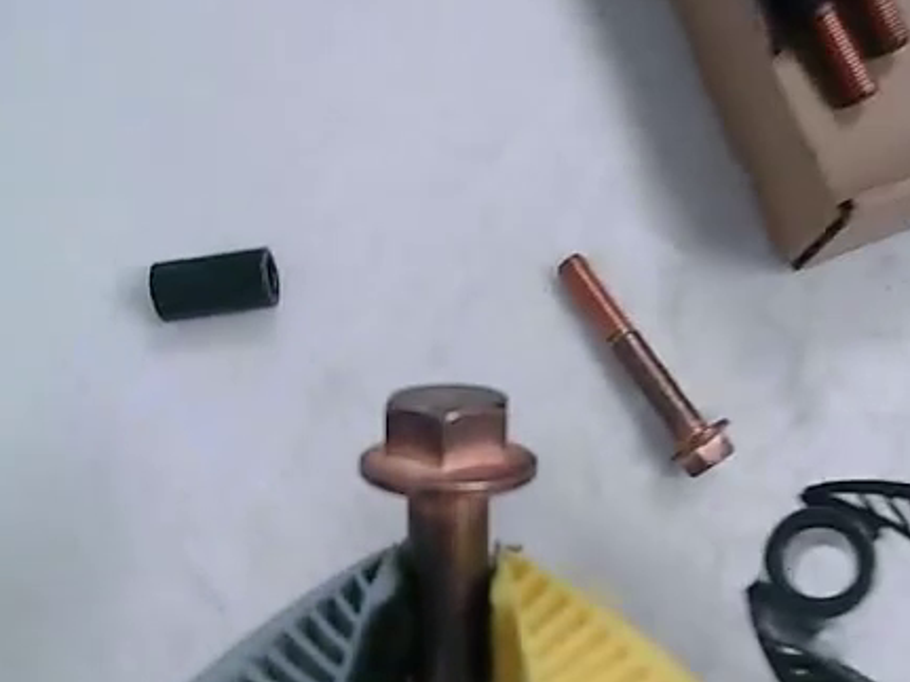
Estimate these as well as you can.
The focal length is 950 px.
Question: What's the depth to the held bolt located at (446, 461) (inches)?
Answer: ~4.3 inches

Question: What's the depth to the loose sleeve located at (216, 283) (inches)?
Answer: ~10.5 inches

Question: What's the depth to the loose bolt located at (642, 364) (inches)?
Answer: ~10.5 inches

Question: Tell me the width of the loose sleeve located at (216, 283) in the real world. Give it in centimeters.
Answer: ~1.7 centimeters

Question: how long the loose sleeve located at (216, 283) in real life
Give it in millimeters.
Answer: ~35 millimeters

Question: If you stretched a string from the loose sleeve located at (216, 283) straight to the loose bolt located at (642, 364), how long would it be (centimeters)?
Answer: ~12.2 centimeters

